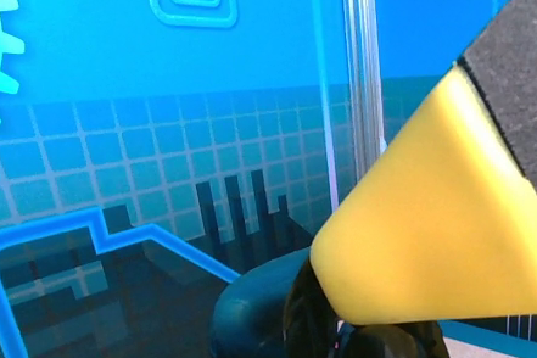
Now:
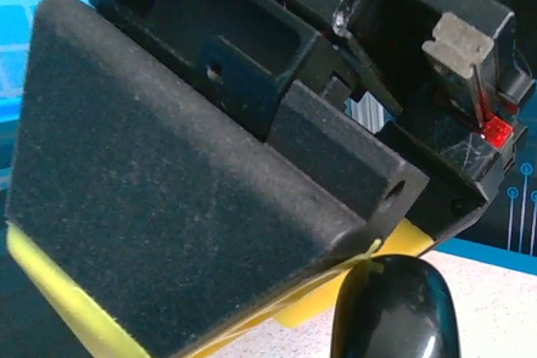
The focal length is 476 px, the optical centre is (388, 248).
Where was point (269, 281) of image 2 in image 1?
moved
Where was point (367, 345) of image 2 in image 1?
moved
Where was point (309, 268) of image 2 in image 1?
moved
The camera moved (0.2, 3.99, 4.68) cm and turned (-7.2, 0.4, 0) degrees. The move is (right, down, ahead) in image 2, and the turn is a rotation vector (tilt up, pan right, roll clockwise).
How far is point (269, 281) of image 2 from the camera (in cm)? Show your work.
Match in image 1: it moved, so can't triangulate
Depth ≈ 6.1 cm
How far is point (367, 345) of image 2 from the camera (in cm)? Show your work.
Match in image 1: it moved, so can't triangulate
Depth ≈ 6.8 cm
